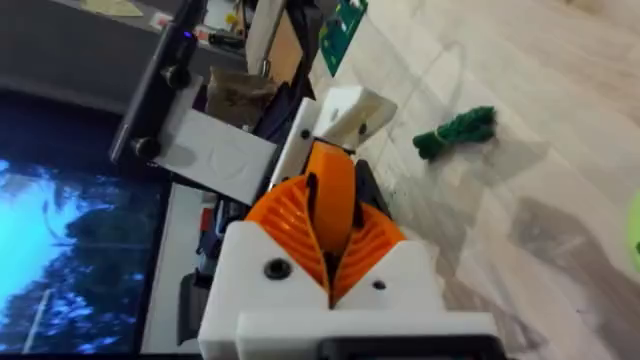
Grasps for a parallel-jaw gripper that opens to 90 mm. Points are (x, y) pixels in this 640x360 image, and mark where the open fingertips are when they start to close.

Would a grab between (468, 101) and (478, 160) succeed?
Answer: Yes

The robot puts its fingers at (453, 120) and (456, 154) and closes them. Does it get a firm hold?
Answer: Yes

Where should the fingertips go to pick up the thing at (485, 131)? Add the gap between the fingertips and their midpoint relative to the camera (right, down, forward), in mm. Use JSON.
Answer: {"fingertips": [[449, 117], [456, 160]], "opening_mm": 52, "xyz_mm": [136, -38, 386]}

